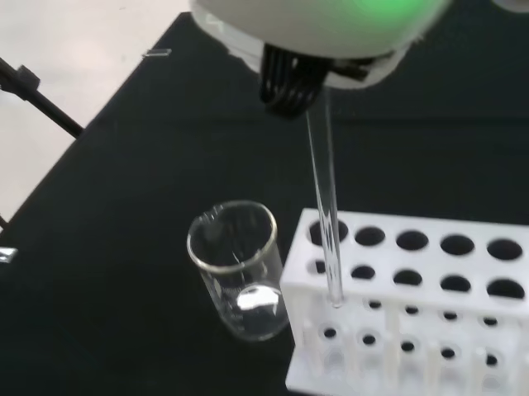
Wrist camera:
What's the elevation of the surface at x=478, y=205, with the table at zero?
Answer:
0.0 centimeters
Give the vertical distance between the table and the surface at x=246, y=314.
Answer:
4.0 centimeters
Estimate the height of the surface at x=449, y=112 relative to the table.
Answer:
0.0 centimeters
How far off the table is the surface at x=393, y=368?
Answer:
2.2 centimeters
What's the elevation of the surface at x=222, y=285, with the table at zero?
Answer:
7.9 centimeters
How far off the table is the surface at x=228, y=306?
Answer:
5.2 centimeters
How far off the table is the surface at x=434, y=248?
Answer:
8.8 centimeters
